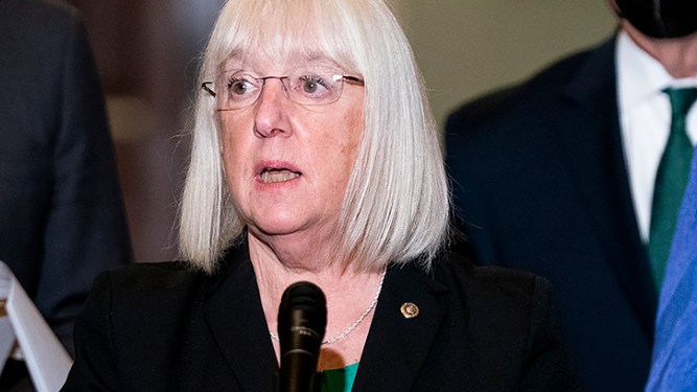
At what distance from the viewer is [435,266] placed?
4.70 metres

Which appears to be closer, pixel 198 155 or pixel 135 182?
pixel 198 155

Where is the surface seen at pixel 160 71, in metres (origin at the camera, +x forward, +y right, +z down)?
(8.15, -0.55, -0.36)

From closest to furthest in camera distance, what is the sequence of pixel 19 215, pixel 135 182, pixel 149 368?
pixel 149 368 → pixel 19 215 → pixel 135 182

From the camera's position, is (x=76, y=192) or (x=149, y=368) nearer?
(x=149, y=368)

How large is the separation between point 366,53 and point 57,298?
5.42 ft

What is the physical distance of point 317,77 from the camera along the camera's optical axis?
438 cm

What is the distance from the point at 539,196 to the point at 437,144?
1635 mm

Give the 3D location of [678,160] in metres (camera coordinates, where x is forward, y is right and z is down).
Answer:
(6.18, 0.73, -0.08)

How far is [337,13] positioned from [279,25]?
0.09 m

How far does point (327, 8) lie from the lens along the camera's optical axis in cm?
439

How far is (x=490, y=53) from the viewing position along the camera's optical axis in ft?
26.7

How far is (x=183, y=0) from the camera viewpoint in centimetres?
809

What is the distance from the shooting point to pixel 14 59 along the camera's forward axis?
19.4ft

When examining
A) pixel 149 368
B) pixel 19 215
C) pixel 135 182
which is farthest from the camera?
pixel 135 182

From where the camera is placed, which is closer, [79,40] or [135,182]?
[79,40]

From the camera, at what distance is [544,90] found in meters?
6.67

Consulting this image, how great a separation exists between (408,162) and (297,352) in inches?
61.4

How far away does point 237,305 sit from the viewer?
4.50 meters

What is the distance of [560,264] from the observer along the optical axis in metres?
6.22

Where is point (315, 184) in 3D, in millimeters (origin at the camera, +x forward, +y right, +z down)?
(4391, -53, -18)

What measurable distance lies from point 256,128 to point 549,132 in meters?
2.18

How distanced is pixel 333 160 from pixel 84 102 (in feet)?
5.46
